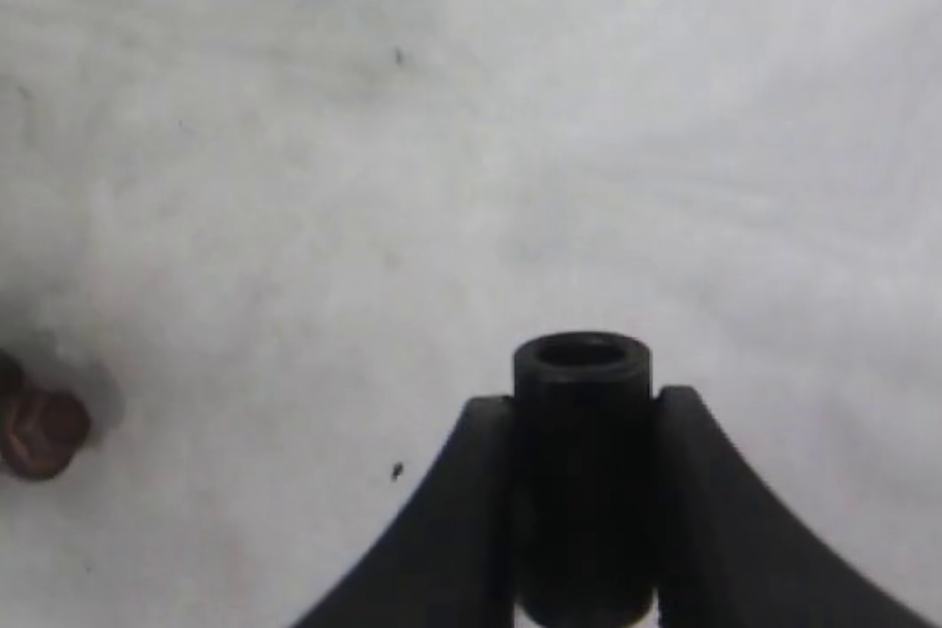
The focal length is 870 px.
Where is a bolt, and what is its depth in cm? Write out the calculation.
Position in the image: (45, 424)
Endpoints: (46, 391), (46, 479)
Span in pixels = 479 - 391 = 88 px
Real span ≈ 1.8 cm
Depth = focal length · real span / span in pixels = 870 · 1.8 / 88 = 17.8 cm
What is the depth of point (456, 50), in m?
0.179
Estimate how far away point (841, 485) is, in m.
0.189
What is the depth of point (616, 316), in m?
0.186
